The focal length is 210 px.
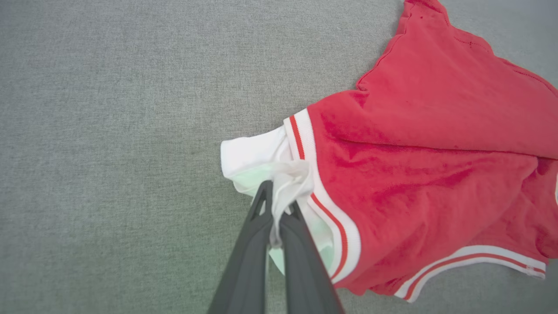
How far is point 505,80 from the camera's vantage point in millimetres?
213

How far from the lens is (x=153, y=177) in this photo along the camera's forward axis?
0.459ft

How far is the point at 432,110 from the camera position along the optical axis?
18.1 centimetres

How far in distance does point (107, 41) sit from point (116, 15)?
0.104 feet

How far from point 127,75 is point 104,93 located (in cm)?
2.1

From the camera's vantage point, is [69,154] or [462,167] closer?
[69,154]

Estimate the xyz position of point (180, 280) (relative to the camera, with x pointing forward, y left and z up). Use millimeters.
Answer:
(127, 60, -80)

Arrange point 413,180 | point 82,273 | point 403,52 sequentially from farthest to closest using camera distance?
point 403,52 → point 413,180 → point 82,273

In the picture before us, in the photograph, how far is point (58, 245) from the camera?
12.2 cm

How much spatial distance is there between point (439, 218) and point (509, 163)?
10.1 cm

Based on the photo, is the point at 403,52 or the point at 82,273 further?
the point at 403,52

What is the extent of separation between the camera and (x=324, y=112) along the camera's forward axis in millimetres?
155

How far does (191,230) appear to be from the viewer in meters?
0.135

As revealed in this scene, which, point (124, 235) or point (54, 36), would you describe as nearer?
point (124, 235)

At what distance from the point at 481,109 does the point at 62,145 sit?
1.121 ft

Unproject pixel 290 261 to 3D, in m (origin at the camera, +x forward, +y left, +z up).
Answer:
(0.064, -0.004, -0.033)

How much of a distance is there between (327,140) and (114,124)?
151 mm

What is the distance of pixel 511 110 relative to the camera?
0.197 m

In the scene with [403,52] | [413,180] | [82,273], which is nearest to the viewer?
[82,273]

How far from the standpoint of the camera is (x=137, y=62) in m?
0.166

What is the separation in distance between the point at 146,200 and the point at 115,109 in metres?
0.071

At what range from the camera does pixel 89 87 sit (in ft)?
0.501

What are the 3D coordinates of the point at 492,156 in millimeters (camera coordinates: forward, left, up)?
(177, -187, -6)
